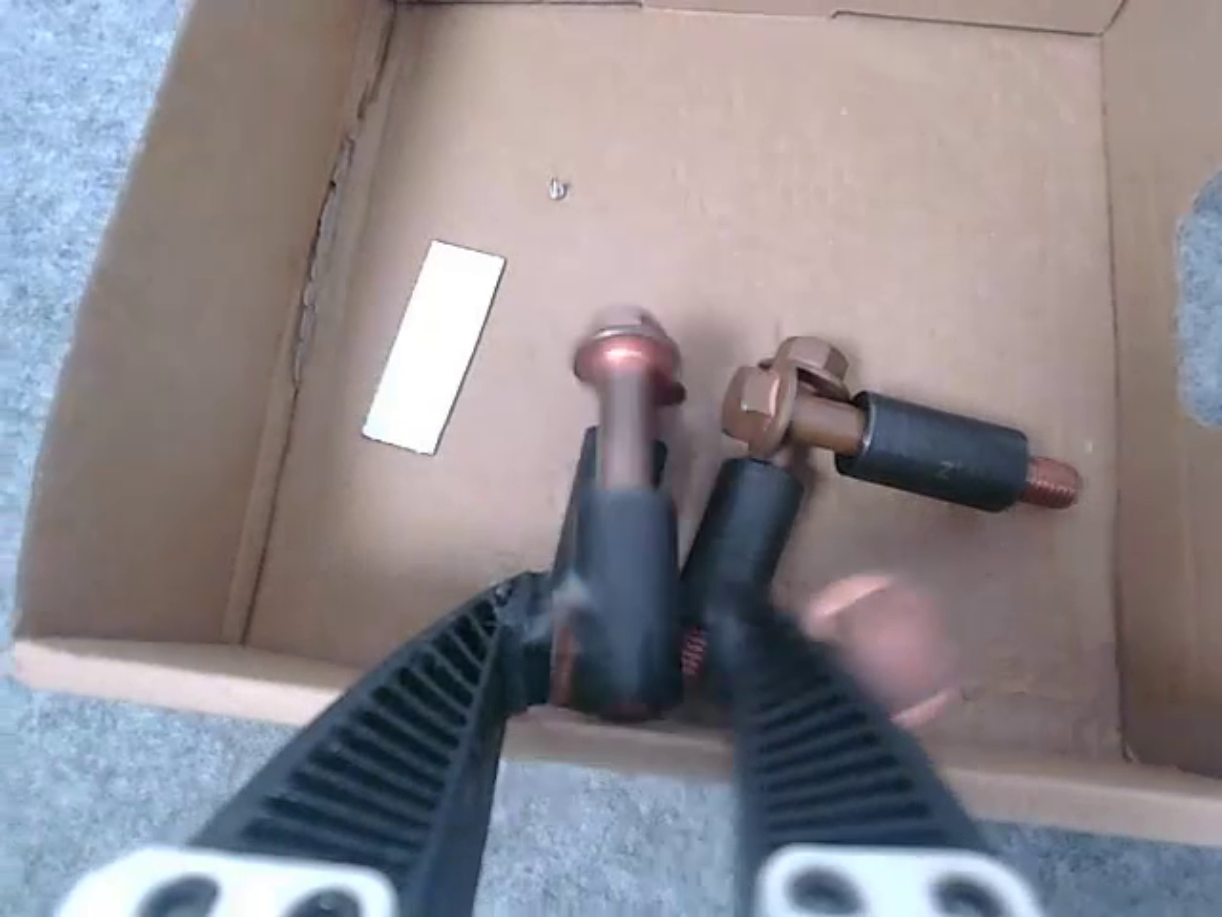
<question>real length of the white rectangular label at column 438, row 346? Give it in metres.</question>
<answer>Around 0.050m</answer>
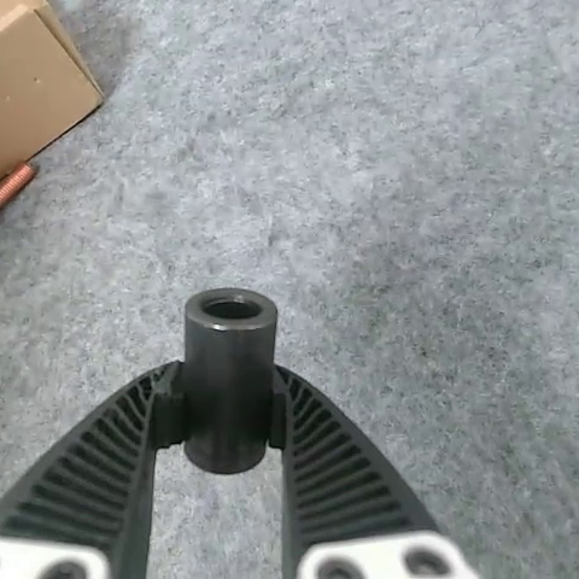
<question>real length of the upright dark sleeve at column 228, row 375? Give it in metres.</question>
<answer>Around 0.043m</answer>
